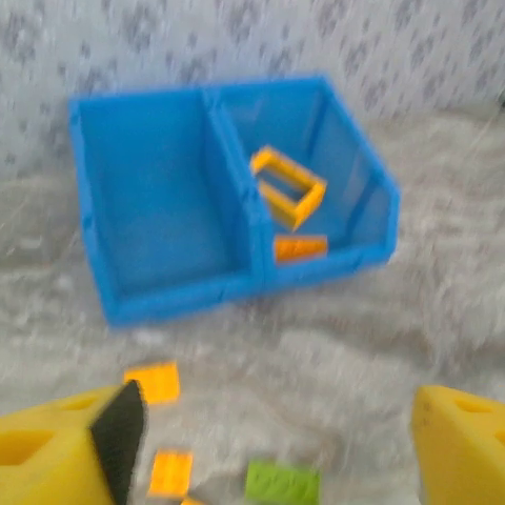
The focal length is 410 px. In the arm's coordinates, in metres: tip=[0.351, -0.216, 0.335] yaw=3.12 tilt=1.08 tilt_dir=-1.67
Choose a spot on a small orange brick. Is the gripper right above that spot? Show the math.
Small orange brick: pixel (301, 247)
Going straight down, the gripper lands: below the picture
Error right in the picture ≈ 0.071 m
Error up in the picture ≈ 0.257 m
Picture right, in the arm's axes = (cos(yaw), sin(yaw)) = (cos(3.12), sin(3.12)) = (-1.000, 0.022)
Picture up, in the arm's axes = (-sin(yaw), cos(yaw)) = (-0.022, -1.000)
Move = error right × picture right + error up × picture up = 0.071 × (-1.000, 0.022) + 0.257 × (-0.022, -1.000) = (-0.077, -0.255) m
New position = tip + move = (0.351, -0.216) + (-0.077, -0.255) = (0.274, -0.471) m
Length of the move = √((-0.077)² + (-0.255)²) = 0.266 m
Lined up (within 0.02 m)? 0.266 ≥ 0.02, so no
